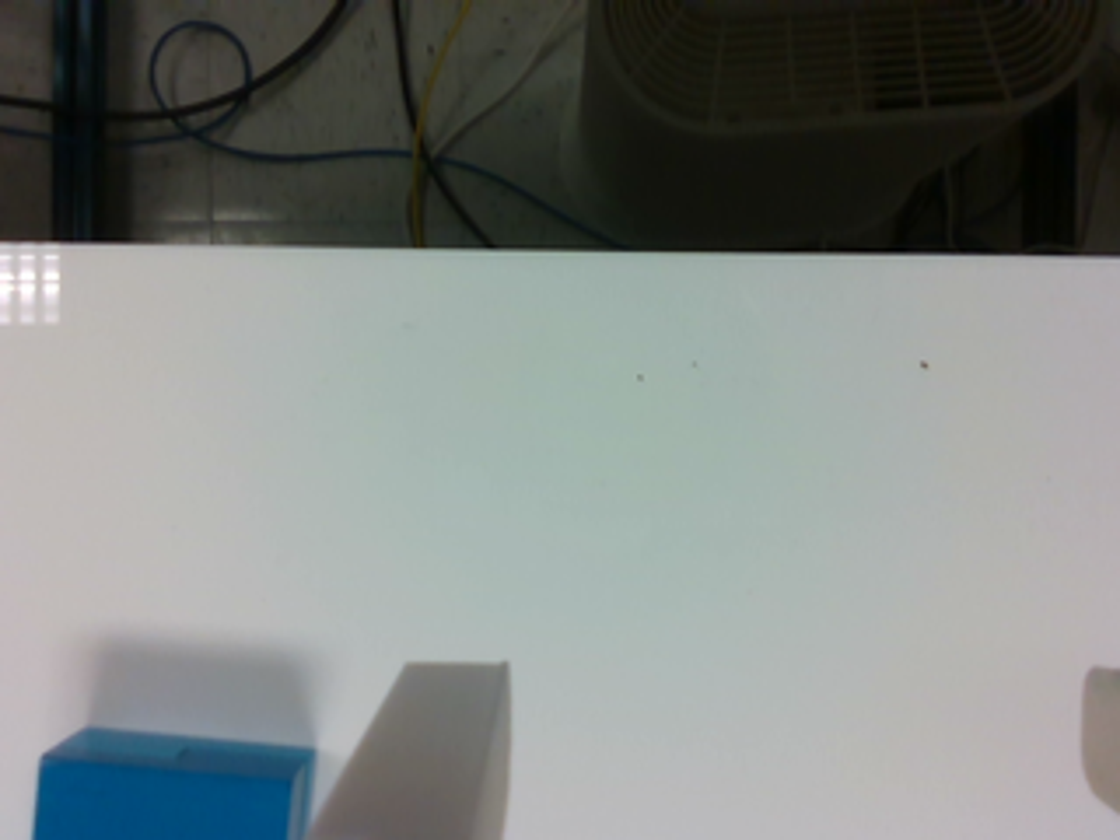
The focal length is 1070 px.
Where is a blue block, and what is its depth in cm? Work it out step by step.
Location: (110, 785)
Opposite edges: (40, 784), (309, 784)
Size in pixels = 309 - 40 = 269 px
Physical size: about 7.2 cm
Distance = focal length * physical size / size in pixels = 1070 * 7.2 / 269 = 28.6 cm
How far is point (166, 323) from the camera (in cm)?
33.0
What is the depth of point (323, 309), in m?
0.330
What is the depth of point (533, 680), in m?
0.328
